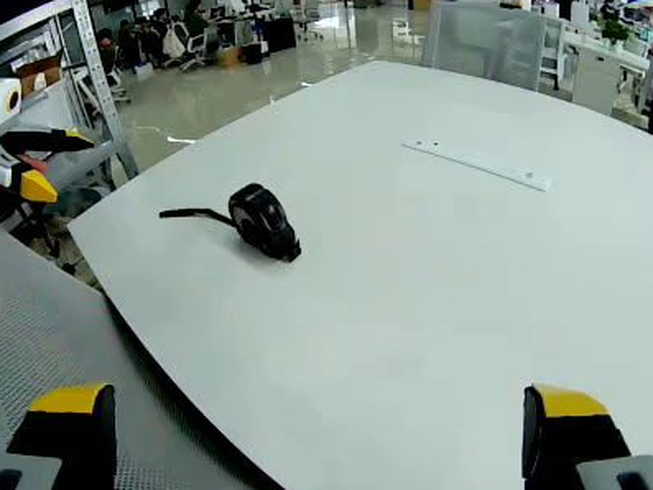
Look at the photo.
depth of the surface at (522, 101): 33 inches
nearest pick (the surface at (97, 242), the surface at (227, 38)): the surface at (97, 242)
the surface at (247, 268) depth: 18 inches
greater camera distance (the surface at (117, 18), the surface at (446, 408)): the surface at (117, 18)
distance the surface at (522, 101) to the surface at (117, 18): 273 inches
